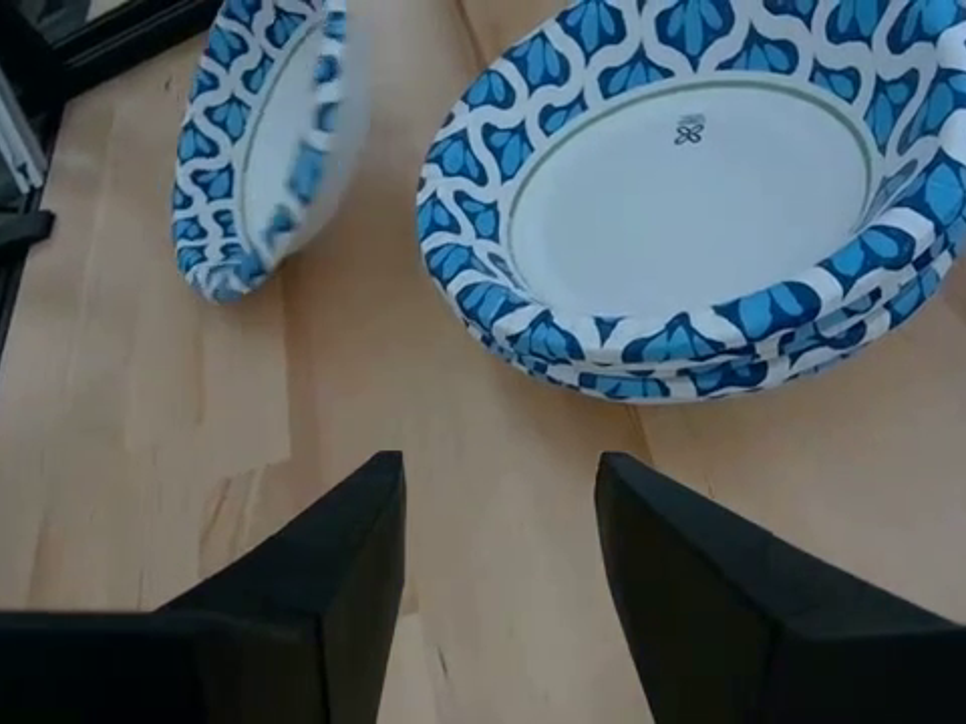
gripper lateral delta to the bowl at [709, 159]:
right: 10.2cm
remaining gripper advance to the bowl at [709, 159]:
19.1cm
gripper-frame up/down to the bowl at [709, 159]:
up: 4.0cm
